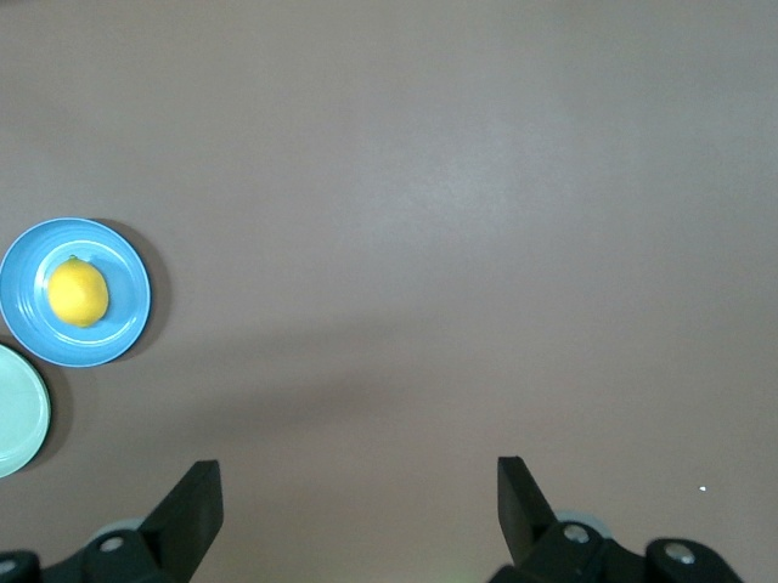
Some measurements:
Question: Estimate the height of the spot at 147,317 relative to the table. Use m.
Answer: It's 0.022 m up.

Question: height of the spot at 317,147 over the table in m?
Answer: It's 0.000 m up.

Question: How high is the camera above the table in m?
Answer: The camera is at 0.636 m.

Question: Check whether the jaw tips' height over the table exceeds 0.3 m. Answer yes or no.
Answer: Yes.

